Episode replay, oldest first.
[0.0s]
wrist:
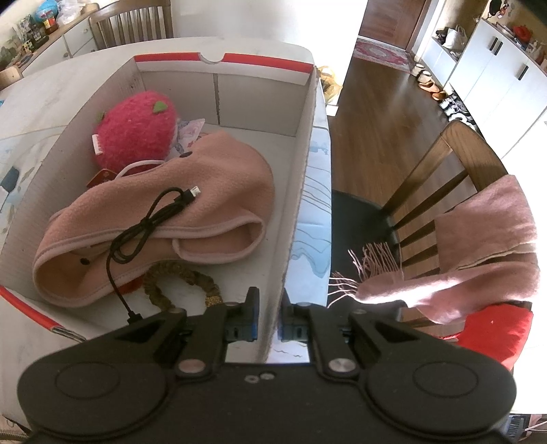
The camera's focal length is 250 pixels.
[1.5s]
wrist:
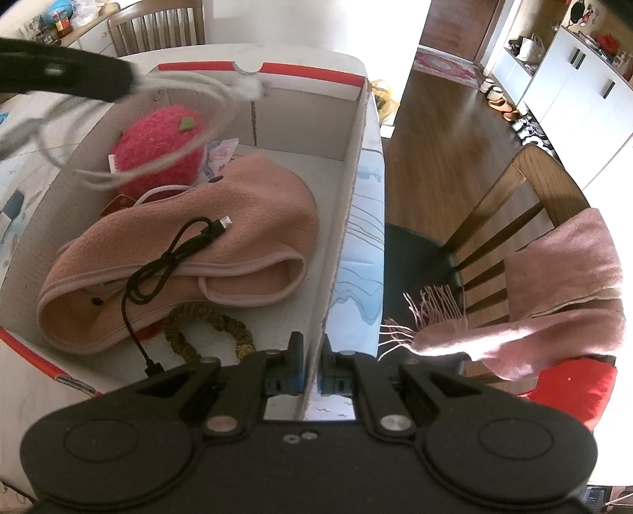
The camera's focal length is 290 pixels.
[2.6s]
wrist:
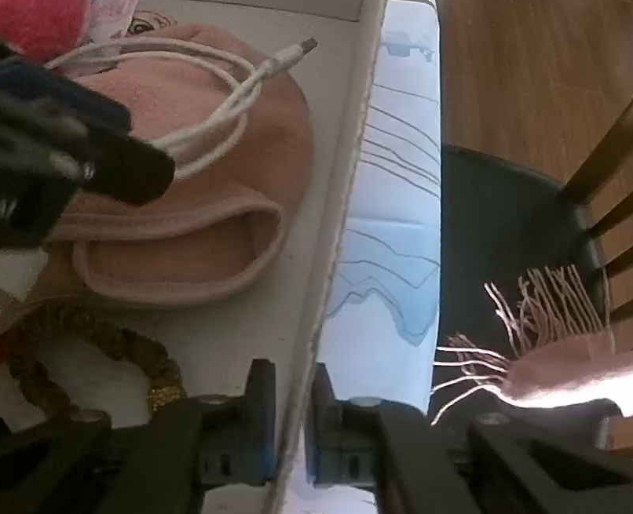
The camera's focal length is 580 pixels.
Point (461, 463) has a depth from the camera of 79 mm.
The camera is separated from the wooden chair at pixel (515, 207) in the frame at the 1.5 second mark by 1297 mm.
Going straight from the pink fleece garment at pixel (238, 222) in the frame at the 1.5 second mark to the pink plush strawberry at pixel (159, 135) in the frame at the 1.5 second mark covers 96 mm.
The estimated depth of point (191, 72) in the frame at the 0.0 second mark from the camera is 225 mm.
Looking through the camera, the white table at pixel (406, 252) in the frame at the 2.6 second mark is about 249 mm away.
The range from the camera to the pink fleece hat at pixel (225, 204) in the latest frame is 202 mm.
